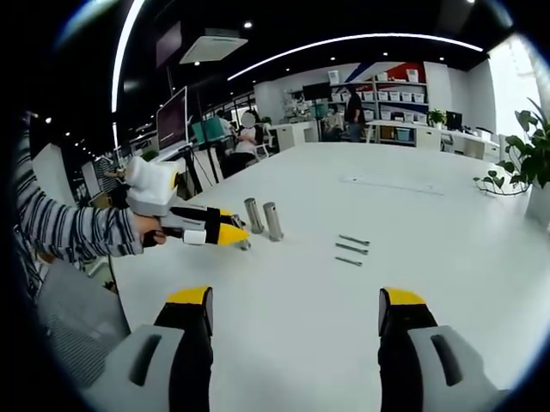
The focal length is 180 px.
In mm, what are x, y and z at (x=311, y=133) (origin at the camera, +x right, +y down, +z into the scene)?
(579, -1721, 3812)

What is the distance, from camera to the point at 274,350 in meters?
0.142

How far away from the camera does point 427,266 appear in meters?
0.185

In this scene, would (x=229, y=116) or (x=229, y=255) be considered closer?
(x=229, y=255)

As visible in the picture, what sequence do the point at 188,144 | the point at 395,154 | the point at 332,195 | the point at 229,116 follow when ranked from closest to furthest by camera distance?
the point at 332,195, the point at 188,144, the point at 395,154, the point at 229,116

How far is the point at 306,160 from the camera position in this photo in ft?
2.384

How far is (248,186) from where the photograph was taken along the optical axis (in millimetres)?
559

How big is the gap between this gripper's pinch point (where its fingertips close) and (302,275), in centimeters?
10.6

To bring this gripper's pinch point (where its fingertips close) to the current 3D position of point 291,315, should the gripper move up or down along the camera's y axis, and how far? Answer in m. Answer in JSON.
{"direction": "down", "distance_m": 0.055}

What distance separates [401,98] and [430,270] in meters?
5.293

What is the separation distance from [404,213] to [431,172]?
0.329 metres

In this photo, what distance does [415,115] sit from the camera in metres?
3.393

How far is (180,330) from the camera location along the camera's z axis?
78 millimetres

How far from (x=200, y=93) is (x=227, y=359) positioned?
83.87 inches

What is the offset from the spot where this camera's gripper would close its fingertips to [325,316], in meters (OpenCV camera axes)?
(0.039, 0.053, 0.044)

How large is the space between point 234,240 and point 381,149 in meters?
0.823

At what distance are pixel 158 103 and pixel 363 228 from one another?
5922mm

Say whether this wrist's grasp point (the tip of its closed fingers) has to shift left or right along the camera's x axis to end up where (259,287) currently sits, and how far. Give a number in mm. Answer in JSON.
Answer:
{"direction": "left", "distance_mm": 38}

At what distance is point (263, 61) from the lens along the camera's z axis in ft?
11.984

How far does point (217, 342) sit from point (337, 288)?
6.06 inches

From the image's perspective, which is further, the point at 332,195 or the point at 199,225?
the point at 332,195

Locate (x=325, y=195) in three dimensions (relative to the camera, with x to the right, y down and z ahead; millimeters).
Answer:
(93, -35, 423)

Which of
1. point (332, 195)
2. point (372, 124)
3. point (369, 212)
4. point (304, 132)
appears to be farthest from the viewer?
point (304, 132)

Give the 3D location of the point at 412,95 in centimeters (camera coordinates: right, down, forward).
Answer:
(332.7, -301.7, 320.3)

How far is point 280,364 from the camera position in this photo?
12.7cm

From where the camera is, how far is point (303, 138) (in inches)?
142.22

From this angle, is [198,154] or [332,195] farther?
[198,154]
